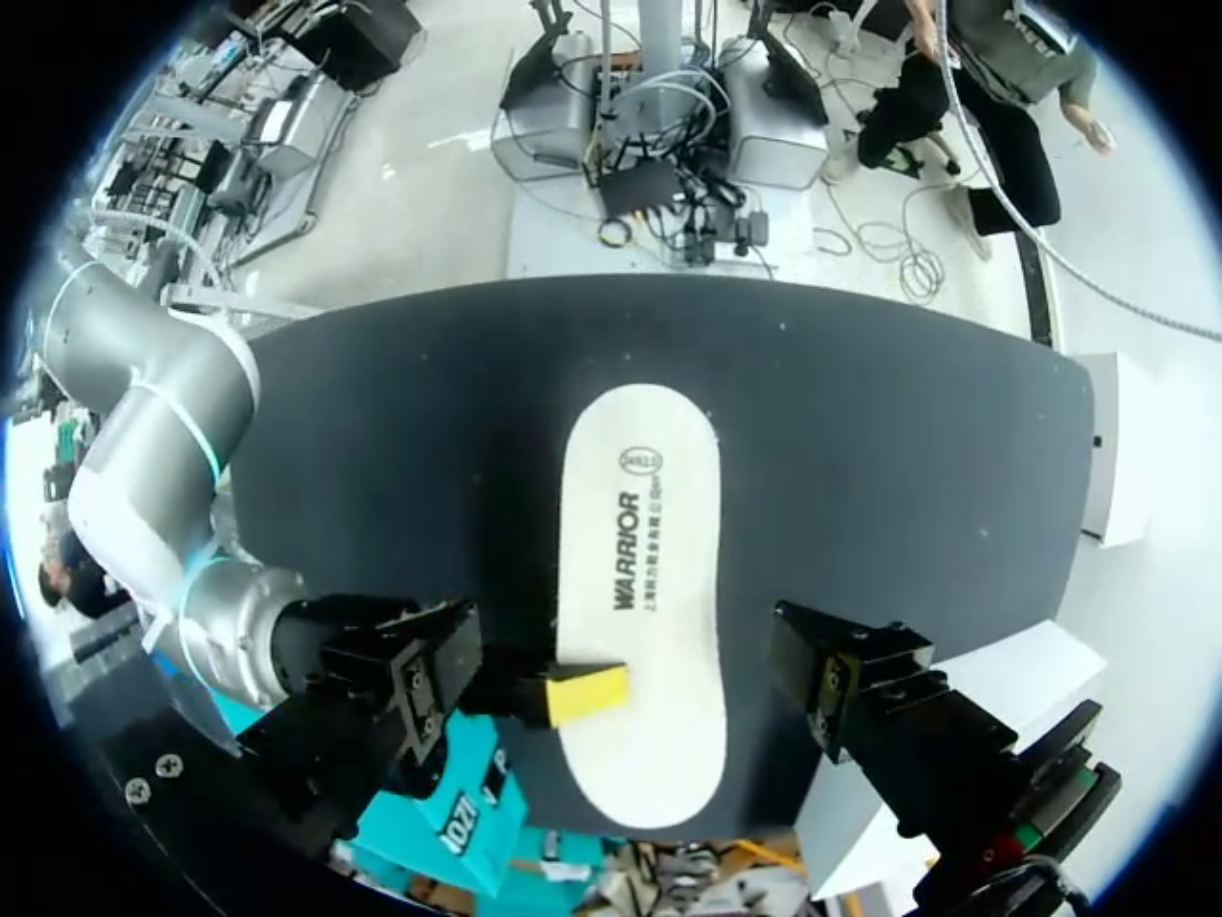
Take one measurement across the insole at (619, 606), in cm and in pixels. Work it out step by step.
Actual size ≈ 6.8 cm
Endpoints: (558, 608), (715, 604)
Size in pixels = √((715 - 558)² + (608 - 604)²) = 157 px
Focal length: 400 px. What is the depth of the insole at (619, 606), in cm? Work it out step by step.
Depth = focal length · actual size / size in pixels = 400 · 6.8 / 157 = 17.3 cm
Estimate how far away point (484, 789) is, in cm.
30.7
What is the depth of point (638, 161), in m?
0.806
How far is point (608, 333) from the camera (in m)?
0.297
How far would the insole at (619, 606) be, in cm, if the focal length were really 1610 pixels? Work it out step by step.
Depth = focal length · actual size / size in pixels = 1610 · 6.8 / 157 = 69.7 cm
